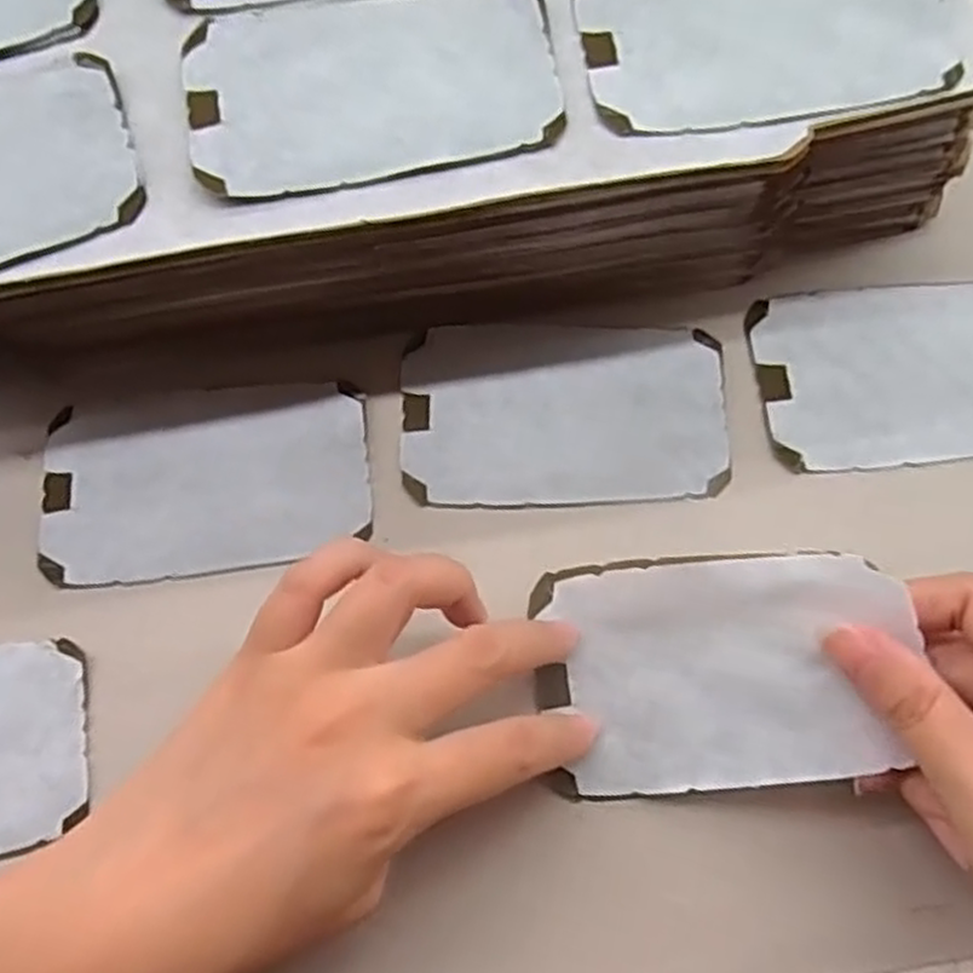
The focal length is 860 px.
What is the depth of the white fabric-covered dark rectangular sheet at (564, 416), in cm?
32.2
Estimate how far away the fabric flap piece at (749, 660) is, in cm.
27.1
